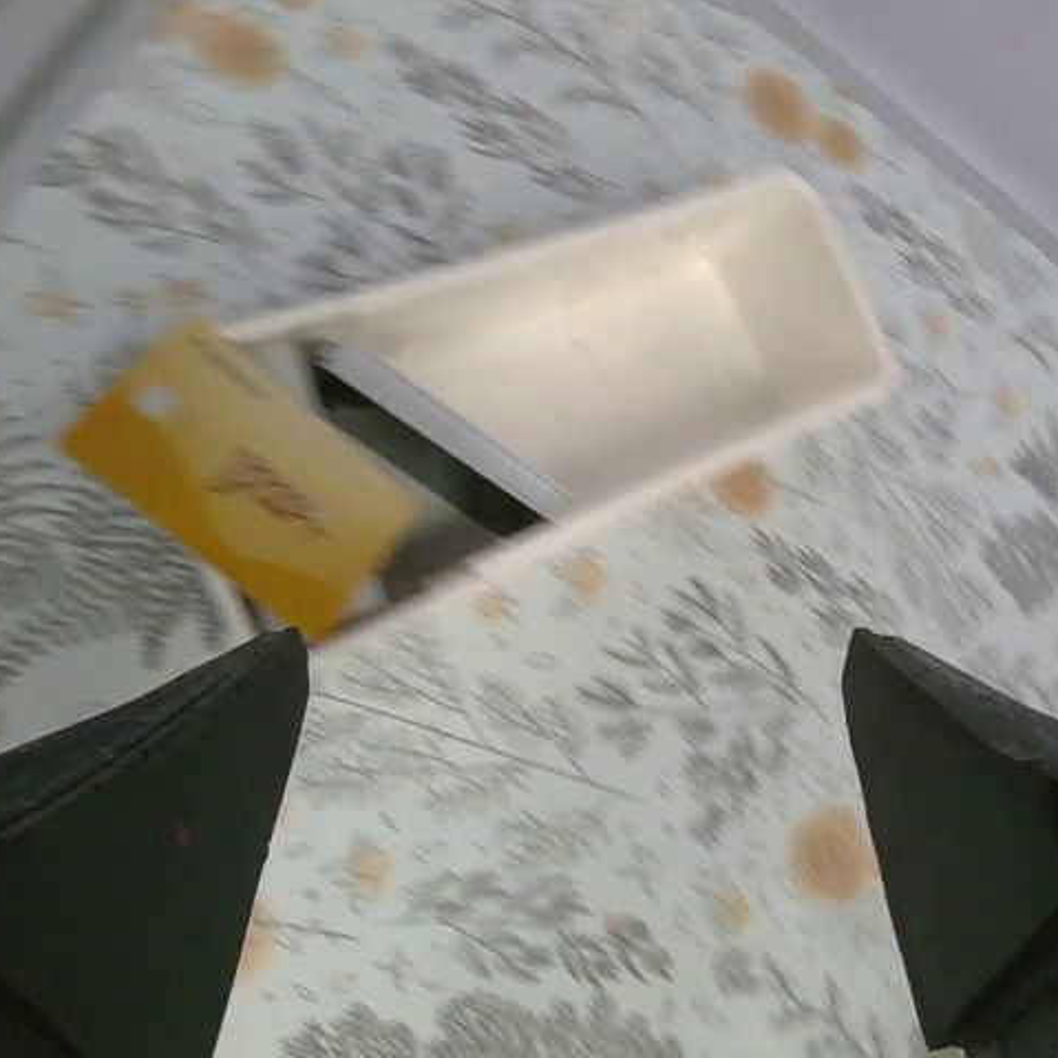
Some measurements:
check: width of the gold-orange credit card < 3.3cm? Return a boolean.

False

Measure longest side of the gold-orange credit card. Answer in centimeters. Just the number.

8.4

From this vantage point, how far off is the gold-orange credit card (centimeters)? Just the number.

25.8

